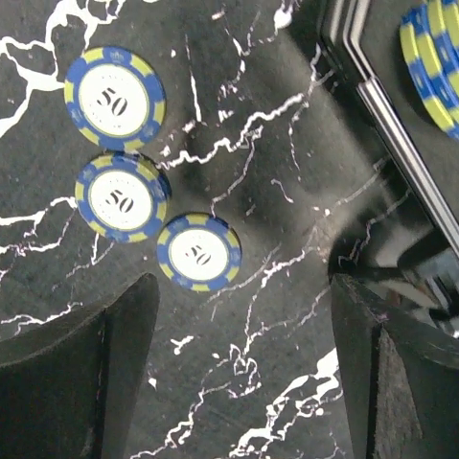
> Report the distance the blue disc at (x=123, y=187) lies ahead of the fingertips along the gripper's heading. [inches] No need to be exact. Just the number.
2
> Tell me if the blue disc at (x=123, y=187) is further right than the fingers. Reply YES or NO.
NO
> gripper has to go right for the chip at (x=114, y=90)? Reply YES or NO.
NO
